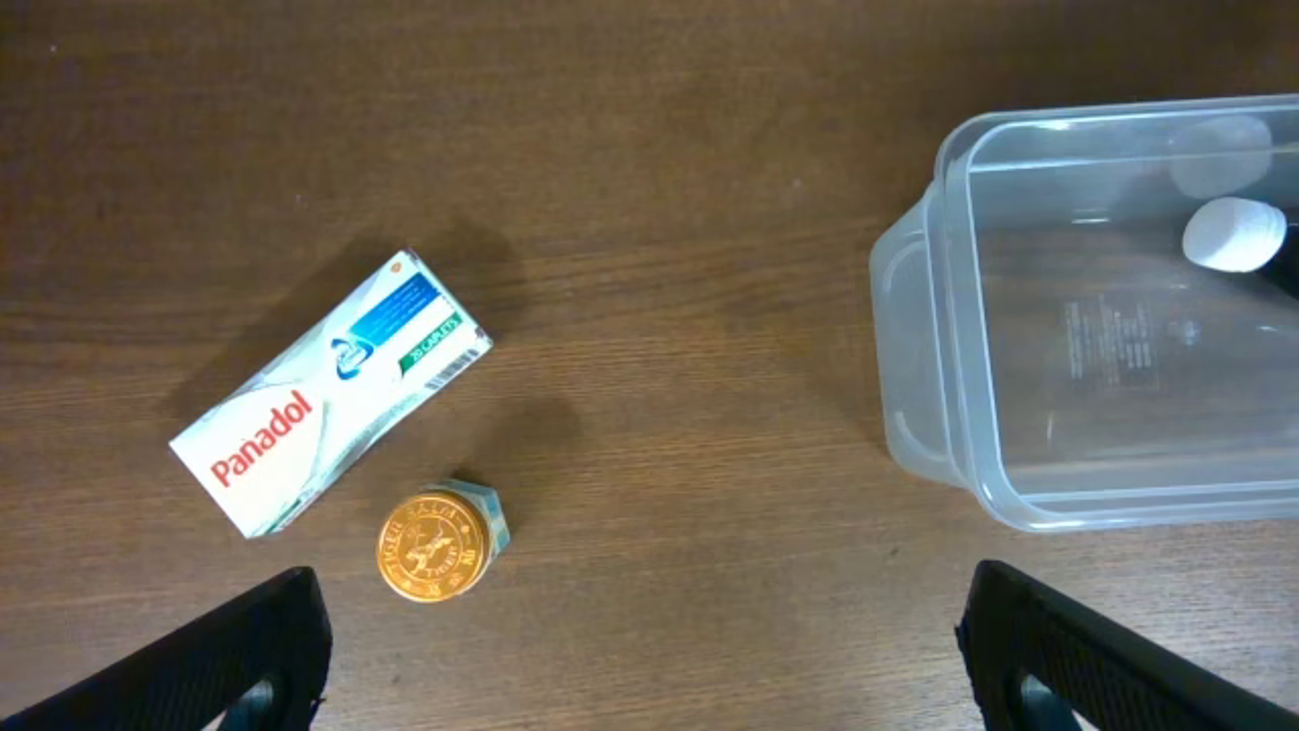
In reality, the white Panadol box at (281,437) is 49 millimetres wide.
